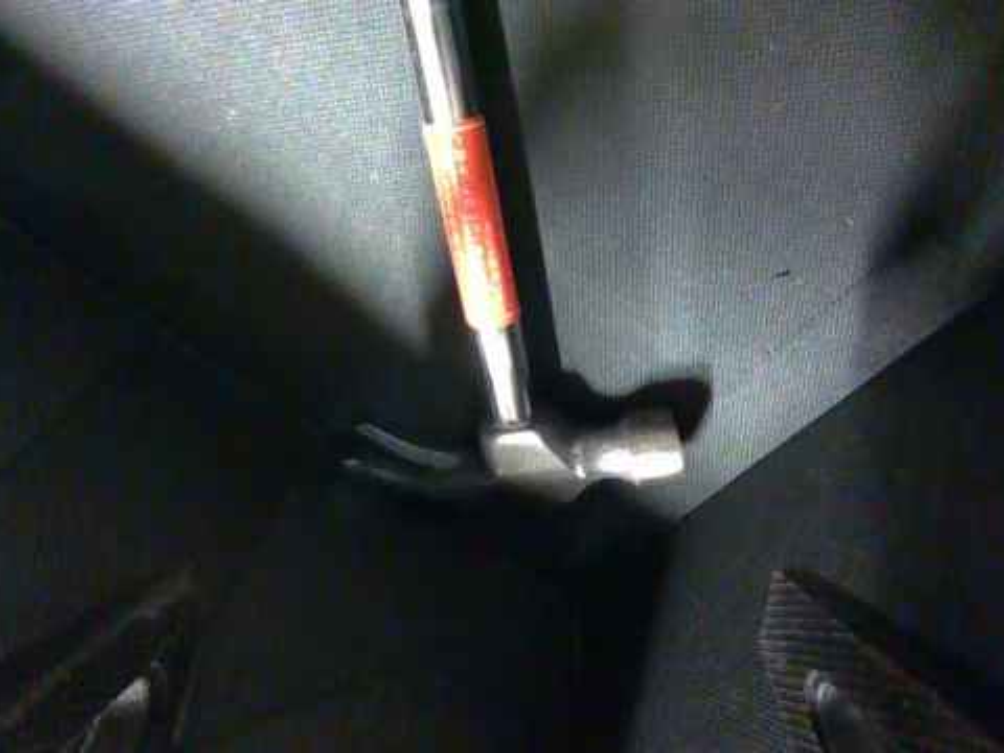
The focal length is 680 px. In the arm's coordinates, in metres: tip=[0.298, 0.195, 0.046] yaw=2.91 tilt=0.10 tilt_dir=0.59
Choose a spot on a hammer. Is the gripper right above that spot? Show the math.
Hammer: pixel (549, 459)
Spot straight below the gripper: (497, 429)
Error right in the image ≈ 0.011 m
Error up in the image ≈ -0.007 m
Image right, in the arm's axes = (cos(yaw), sin(yaw)) = (cos(2.91), sin(2.91)) = (-0.973, 0.230)
Image up, in the arm's axes = (-sin(yaw), cos(yaw)) = (-0.230, -0.973)
Move = error right · image right + error up · image up = 0.011 · (-0.973, 0.230) + (-0.007) · (-0.230, -0.973) = (-0.009, 0.009) m
Goal = tip + move = (0.298, 0.195) + (-0.009, 0.009) = (0.289, 0.204) m
Distance to move = √((-0.009)² + 0.009²) = 0.013 m
Lined up (within 0.02 m)? 0.013 < 0.02, so yes
